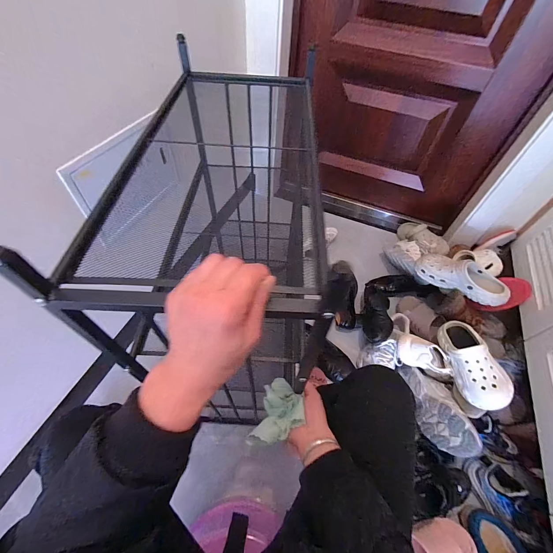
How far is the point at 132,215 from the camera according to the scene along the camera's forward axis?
0.738 meters

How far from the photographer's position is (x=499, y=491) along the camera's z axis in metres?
0.677

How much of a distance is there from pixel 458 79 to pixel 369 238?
60.5cm

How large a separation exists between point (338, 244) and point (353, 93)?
607 mm

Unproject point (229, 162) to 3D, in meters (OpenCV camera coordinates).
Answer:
(-0.131, -0.319, 0.767)

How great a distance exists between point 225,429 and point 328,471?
1.512 ft

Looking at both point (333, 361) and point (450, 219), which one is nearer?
point (333, 361)

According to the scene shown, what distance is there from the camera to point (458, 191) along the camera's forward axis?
1.118m

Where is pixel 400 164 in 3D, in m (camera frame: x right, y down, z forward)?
(0.544, -0.494, 1.211)

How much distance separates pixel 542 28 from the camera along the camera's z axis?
0.749 metres

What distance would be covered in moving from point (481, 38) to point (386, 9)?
0.300m

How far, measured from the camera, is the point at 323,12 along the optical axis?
35.47 inches

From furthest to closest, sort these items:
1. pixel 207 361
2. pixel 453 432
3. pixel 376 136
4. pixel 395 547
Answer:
pixel 376 136 > pixel 453 432 > pixel 395 547 > pixel 207 361

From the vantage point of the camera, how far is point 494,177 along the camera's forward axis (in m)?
1.003

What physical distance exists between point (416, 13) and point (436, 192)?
0.615 m

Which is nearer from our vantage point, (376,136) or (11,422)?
(11,422)

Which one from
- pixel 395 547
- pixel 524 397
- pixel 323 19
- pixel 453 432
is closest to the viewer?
pixel 395 547

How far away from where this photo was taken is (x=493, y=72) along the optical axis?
85.7cm

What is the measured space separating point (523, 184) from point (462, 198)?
0.205 metres

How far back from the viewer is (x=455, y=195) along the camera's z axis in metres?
1.134

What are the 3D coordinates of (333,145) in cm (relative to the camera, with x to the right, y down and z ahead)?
(26.4, -60.5, 127.3)

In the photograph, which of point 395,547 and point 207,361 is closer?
point 207,361

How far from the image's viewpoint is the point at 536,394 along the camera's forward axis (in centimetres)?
73.4
